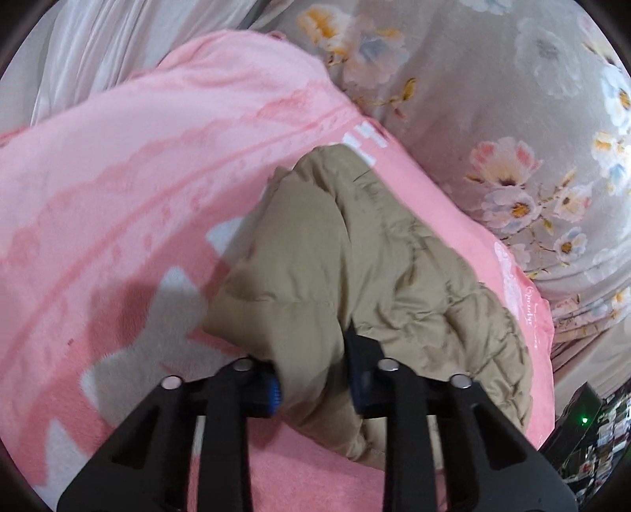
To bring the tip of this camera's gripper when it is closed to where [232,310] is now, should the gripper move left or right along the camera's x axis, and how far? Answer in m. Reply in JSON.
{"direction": "left", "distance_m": 0.037}

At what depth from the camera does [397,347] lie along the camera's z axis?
163 millimetres

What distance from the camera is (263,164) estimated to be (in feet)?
0.921

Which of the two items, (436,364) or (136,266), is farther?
(436,364)

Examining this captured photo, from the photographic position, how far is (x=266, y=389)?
0.072m

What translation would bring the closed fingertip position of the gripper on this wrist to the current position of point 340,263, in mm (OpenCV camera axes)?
(15, -30, 15)

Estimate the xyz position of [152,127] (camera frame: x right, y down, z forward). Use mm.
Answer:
(-200, -156, 218)

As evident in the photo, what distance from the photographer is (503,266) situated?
0.595 m

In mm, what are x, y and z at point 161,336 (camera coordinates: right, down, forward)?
(-101, 53, 130)

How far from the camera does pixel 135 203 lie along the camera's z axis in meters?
0.165

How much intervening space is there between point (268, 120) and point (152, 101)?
196 millimetres

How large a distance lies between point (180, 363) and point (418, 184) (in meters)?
0.558

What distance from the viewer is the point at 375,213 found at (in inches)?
8.76

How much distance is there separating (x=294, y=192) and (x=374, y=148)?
0.404 m

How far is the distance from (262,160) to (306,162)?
0.079m

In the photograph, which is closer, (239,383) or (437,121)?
(239,383)

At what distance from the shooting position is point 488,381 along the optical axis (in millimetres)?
189

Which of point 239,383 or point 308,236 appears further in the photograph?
point 308,236

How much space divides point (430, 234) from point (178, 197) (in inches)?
10.26

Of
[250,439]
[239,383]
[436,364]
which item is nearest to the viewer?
[239,383]

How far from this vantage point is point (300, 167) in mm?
231

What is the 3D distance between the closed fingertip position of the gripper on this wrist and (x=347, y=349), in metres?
0.038

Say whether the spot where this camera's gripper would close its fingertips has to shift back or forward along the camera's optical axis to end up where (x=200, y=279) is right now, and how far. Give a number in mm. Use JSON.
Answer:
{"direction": "forward", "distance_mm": 35}

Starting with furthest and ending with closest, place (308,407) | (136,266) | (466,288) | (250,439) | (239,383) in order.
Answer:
(466,288)
(136,266)
(250,439)
(308,407)
(239,383)

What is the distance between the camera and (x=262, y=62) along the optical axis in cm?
34.5

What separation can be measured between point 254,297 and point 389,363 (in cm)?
6.1

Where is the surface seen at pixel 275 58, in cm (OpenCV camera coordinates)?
(-8.0, -39.6, 36.5)
